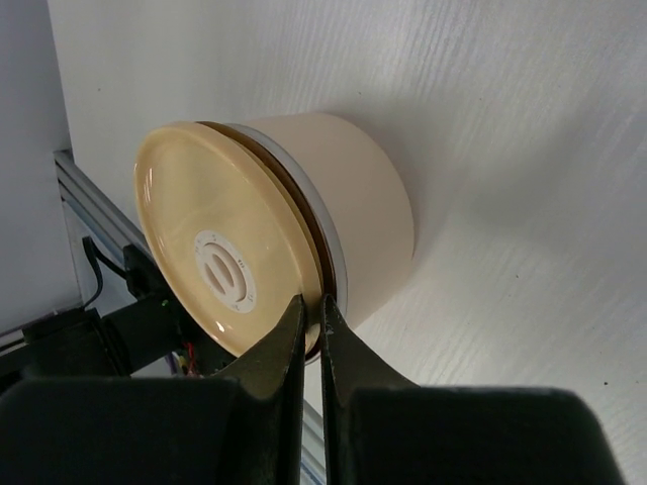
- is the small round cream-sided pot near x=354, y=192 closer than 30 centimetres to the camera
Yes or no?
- Yes
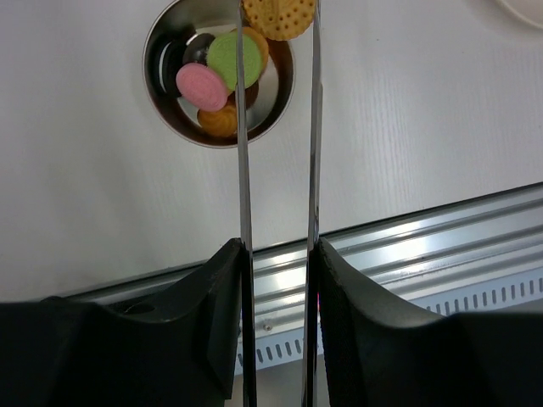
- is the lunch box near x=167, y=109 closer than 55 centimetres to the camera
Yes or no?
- Yes
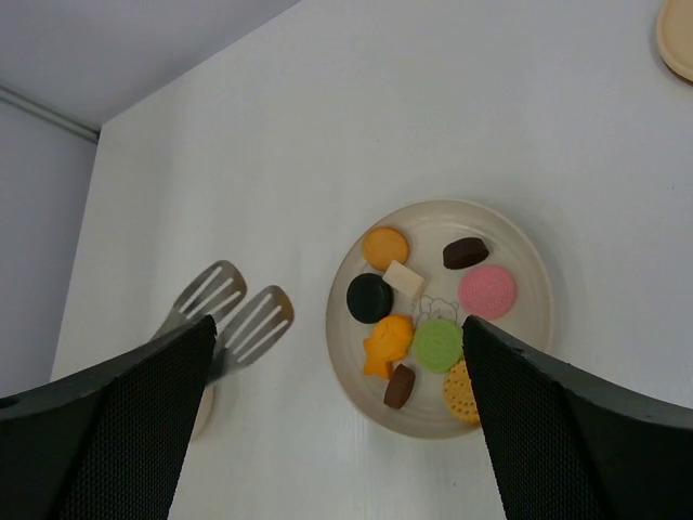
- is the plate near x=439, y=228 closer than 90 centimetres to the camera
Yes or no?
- Yes
